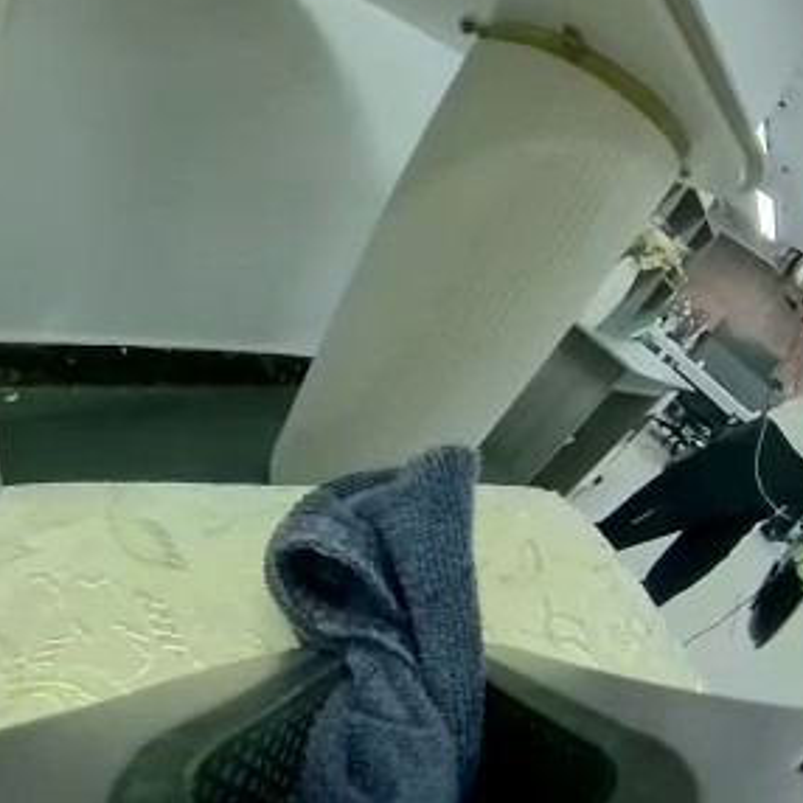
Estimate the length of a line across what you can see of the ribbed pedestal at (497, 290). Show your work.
Physical size ≈ 25.5 cm
Opposite edges: (375, 232), (571, 325)
Size in the image = √((571 − 375)² + (325 − 232)²) = 217 px
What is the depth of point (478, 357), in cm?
47.3
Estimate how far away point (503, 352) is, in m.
0.48
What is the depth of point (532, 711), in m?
0.07
